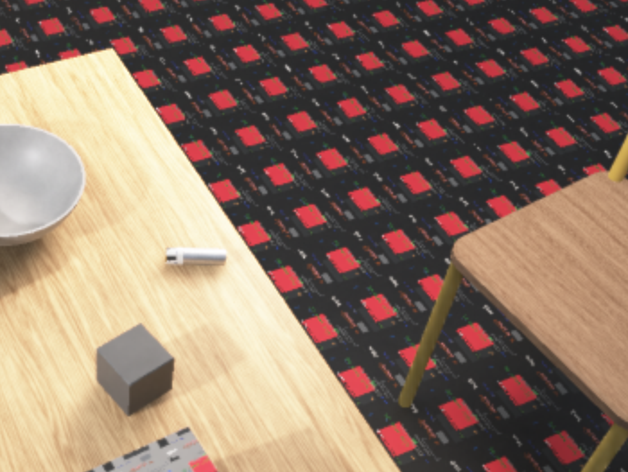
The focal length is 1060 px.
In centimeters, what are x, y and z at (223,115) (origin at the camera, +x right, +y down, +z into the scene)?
(-23.3, -30.8, 272.5)

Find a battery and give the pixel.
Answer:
[194,257]

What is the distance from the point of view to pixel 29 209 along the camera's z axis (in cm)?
116.4

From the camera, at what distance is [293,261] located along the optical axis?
241.8 centimetres

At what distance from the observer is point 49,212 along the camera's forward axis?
116.2cm

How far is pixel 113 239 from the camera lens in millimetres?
1158

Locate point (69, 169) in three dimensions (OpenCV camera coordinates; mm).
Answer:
(-274, -75, 1172)

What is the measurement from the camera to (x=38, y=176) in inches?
46.82

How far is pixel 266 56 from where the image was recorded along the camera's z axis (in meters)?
2.918

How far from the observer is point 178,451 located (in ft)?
2.942

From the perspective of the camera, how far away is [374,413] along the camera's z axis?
7.109 ft
